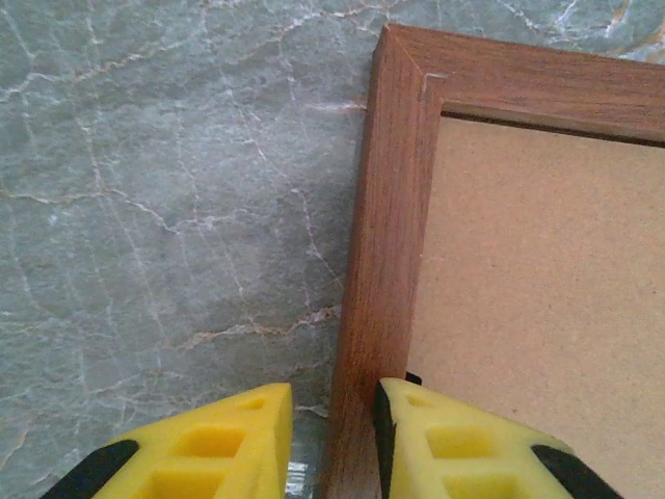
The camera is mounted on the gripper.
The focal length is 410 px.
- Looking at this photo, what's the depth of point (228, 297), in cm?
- about 10.5 centimeters
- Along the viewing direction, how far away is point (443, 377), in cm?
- about 10.6 centimeters
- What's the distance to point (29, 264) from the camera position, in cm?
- about 10.2 centimeters
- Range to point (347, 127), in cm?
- about 10.4 centimeters
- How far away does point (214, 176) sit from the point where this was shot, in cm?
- about 10.3 centimeters
